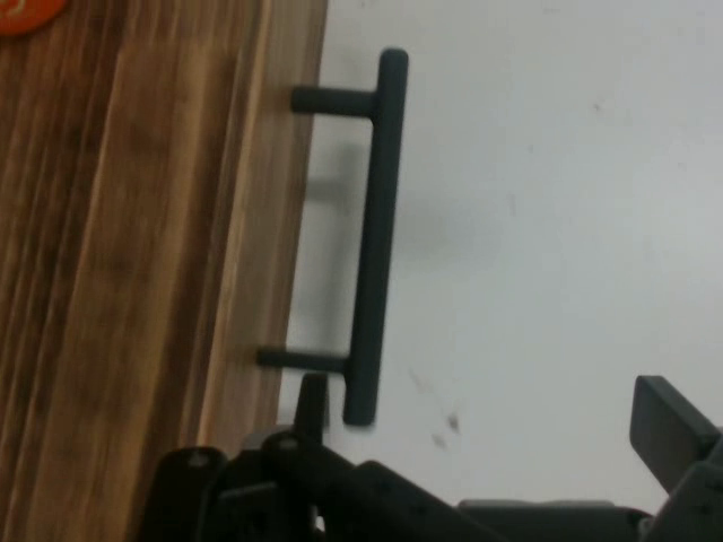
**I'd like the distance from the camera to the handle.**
Close to 312 mm.

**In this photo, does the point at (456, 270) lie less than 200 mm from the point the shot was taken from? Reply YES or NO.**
NO

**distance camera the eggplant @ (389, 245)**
I don't see an eggplant.

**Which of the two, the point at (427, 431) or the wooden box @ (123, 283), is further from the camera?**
The point at (427, 431), by depth.

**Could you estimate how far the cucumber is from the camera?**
The camera can't see the cucumber from here.

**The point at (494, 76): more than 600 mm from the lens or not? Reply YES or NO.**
NO

